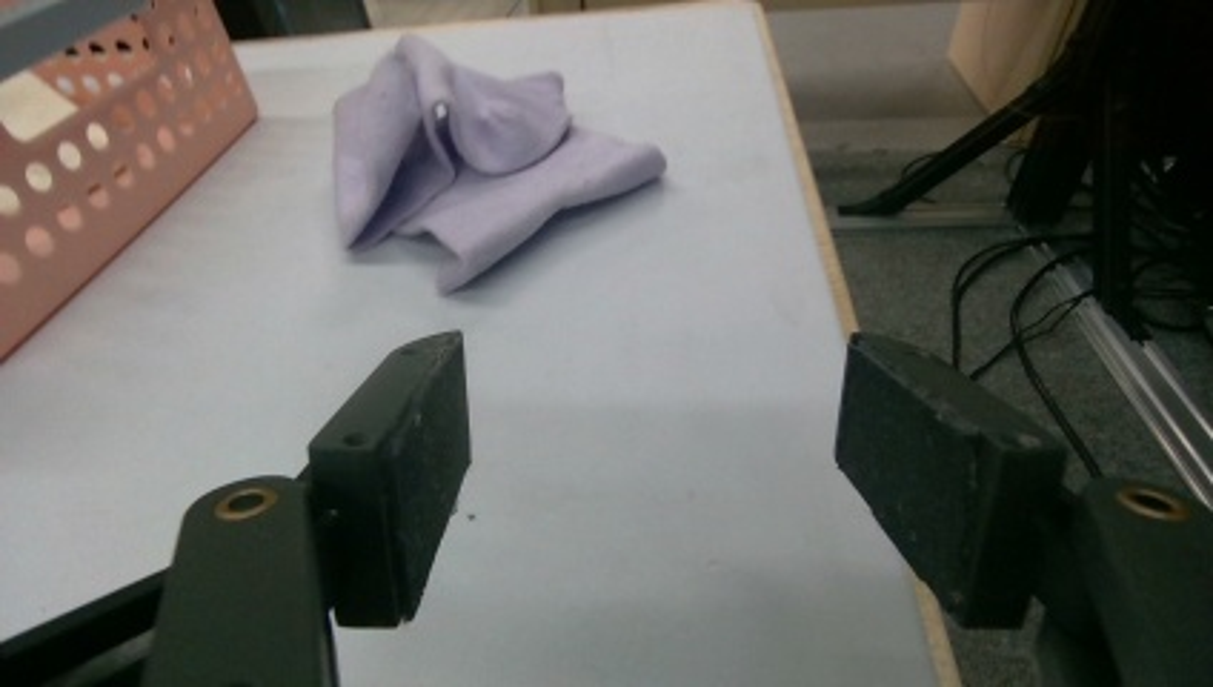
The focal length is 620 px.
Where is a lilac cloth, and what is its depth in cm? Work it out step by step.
Pixel: (464, 161)
Opposite edges: (339, 215), (561, 90)
Size in the image = √((561 - 339)² + (215 - 90)²) = 255 px
Real size ≈ 10.1 cm
Distance = focal length · real size / size in the image = 620 · 10.1 / 255 = 24.6 cm
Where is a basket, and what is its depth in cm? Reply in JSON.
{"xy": [150, 78], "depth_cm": 25.4}
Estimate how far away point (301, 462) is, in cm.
15.7
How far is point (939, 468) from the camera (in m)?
0.073
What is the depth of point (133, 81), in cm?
24.5
